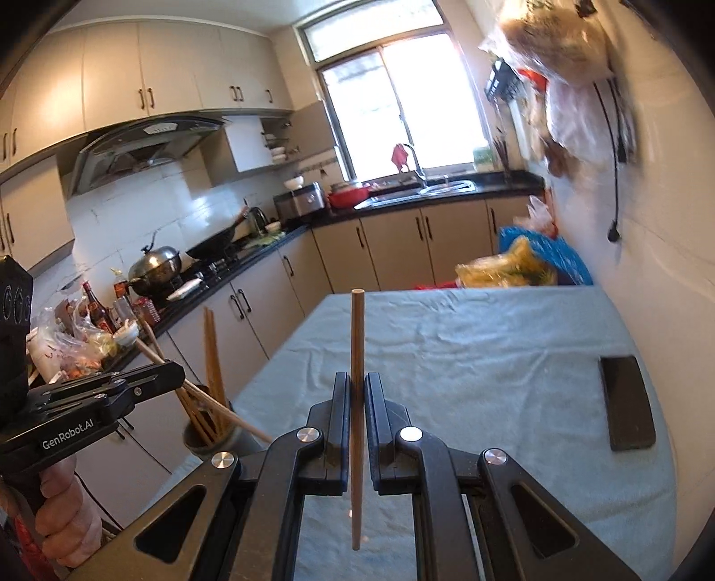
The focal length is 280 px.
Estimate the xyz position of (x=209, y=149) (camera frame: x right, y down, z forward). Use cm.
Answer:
(-94.6, -105.4, 140.9)

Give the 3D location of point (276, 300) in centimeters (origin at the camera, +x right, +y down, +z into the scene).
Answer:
(-40.8, -4.3, 143.8)

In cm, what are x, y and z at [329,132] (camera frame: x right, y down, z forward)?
(-18.0, -136.5, 180.9)

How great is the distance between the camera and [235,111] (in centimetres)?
128.5

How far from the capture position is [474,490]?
6.0cm

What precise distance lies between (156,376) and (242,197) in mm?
2052

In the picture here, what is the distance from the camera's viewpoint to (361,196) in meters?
1.802

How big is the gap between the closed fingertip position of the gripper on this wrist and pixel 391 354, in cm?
34.4

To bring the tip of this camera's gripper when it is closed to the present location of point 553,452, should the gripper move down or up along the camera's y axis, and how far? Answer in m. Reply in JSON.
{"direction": "down", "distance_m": 0.128}

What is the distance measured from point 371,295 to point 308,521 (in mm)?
522

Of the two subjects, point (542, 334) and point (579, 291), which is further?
point (579, 291)

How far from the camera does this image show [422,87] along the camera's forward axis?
4.752ft

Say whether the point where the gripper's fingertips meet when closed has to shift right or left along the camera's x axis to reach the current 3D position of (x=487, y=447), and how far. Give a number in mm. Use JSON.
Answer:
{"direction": "right", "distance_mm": 157}

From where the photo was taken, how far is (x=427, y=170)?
1.774 meters

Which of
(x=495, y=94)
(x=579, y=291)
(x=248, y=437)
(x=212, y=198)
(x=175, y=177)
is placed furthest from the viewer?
(x=212, y=198)

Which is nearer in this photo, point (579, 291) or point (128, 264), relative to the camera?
point (579, 291)

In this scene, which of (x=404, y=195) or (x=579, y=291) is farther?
(x=404, y=195)

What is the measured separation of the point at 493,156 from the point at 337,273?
4.538 feet

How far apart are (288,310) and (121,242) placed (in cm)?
105.6

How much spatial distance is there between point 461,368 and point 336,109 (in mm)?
2225

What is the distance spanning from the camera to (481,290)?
554 millimetres

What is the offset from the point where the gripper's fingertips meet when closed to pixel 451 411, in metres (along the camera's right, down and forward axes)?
(0.129, 0.099, 0.198)

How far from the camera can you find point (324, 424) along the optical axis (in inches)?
3.33

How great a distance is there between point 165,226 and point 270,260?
0.711 m

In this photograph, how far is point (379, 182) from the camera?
1989 millimetres

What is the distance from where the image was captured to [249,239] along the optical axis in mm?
1749

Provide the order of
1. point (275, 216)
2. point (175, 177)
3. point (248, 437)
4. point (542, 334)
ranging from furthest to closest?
1. point (275, 216)
2. point (175, 177)
3. point (542, 334)
4. point (248, 437)
